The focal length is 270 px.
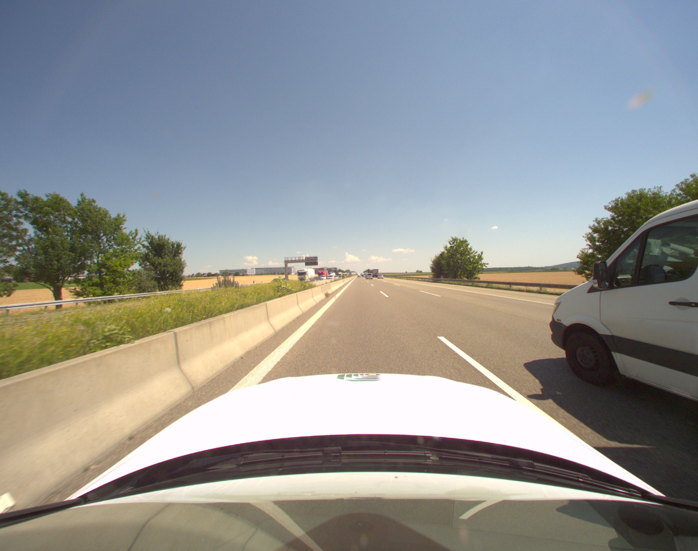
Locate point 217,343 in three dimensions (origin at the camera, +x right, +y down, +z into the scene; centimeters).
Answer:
(-219, 112, 454)

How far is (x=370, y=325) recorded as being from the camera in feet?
26.2

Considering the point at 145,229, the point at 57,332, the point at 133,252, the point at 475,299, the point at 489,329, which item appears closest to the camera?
the point at 57,332

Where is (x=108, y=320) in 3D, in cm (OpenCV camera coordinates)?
(-355, 66, 405)

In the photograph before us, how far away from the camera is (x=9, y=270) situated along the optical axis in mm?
20967

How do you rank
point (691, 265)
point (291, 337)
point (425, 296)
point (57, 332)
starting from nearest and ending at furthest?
point (691, 265) < point (57, 332) < point (291, 337) < point (425, 296)

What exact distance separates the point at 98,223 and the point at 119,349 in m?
29.4

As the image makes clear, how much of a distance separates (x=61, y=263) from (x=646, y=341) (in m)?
32.6

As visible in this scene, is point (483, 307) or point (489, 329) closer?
point (489, 329)

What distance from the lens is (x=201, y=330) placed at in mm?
4186

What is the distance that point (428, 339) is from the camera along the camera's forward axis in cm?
619

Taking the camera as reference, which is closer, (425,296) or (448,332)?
(448,332)

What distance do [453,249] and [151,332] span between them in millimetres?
47178

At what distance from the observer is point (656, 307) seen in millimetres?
2757

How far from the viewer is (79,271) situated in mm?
24169

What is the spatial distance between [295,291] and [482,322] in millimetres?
6977

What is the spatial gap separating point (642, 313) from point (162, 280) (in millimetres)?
41293

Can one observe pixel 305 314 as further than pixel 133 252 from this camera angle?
No

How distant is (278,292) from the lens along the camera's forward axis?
8.98 metres

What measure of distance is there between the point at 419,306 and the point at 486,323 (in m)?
4.46

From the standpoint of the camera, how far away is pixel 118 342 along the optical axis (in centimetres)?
300

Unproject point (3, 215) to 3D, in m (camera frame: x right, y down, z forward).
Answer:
(-25.40, -4.37, 20.27)

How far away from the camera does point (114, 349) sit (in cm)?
274
